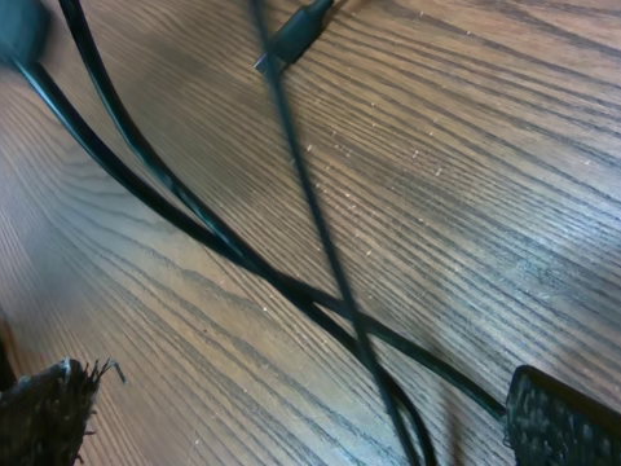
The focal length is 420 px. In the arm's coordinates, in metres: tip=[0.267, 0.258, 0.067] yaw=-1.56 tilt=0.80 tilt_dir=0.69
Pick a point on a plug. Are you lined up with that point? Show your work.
Plug: at (290, 40)
Where the gripper would land, going straight down: (418, 350)
Error right in the picture ≈ -0.058 m
Error up in the picture ≈ 0.148 m
Picture right, in the arm's axes = (cos(yaw), sin(yaw)) = (cos(-1.56), sin(-1.56)) = (0.011, -1.000)
Picture up, in the arm's axes = (-sin(yaw), cos(yaw)) = (1.000, 0.011)
Move = error right * picture right + error up * picture up = -0.058 * (0.011, -1.000) + 0.148 * (1.000, 0.011) = (0.147, 0.060) m
Target = tip + move = (0.267, 0.258) + (0.147, 0.060) = (0.414, 0.318) m
Distance to move = sqrt(0.147^2 + 0.060^2) = 0.159 m
Lined up (within 0.02 m)? 0.159 >= 0.02, so no
